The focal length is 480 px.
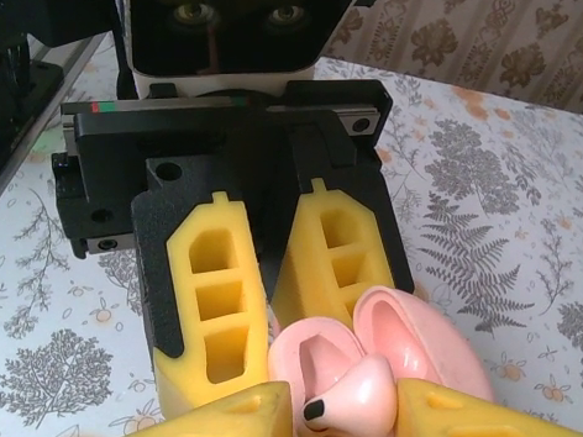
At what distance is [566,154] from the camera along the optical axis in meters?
0.577

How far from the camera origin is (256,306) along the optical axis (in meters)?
0.109

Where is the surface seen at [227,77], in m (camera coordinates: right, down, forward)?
(-0.018, -0.040, 0.140)

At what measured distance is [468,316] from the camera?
383mm

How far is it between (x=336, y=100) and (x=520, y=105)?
576mm

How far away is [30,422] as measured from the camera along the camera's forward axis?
0.283 meters

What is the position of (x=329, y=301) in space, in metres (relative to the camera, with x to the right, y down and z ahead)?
(0.009, 0.020, 0.116)

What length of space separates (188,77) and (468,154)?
0.463 meters

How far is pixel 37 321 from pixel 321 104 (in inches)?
10.24

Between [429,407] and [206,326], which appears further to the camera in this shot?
[206,326]

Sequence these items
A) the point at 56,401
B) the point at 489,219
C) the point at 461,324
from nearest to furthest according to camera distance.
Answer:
the point at 56,401 → the point at 461,324 → the point at 489,219

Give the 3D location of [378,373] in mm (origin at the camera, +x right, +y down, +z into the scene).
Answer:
(16, 28, 85)

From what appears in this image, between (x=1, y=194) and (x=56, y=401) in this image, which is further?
(x=1, y=194)

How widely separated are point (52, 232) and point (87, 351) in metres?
0.103

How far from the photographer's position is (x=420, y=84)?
620mm

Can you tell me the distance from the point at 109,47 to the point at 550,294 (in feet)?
1.695

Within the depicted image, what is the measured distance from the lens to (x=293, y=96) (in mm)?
154

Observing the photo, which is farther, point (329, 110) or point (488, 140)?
point (488, 140)

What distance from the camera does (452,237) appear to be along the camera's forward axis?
44.1 centimetres

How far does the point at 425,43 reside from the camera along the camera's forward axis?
67.5 cm

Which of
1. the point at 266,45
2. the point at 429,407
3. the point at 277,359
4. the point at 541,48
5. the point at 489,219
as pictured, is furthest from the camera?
the point at 541,48

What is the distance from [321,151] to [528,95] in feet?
2.326

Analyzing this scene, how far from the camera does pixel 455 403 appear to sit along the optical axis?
7.7cm
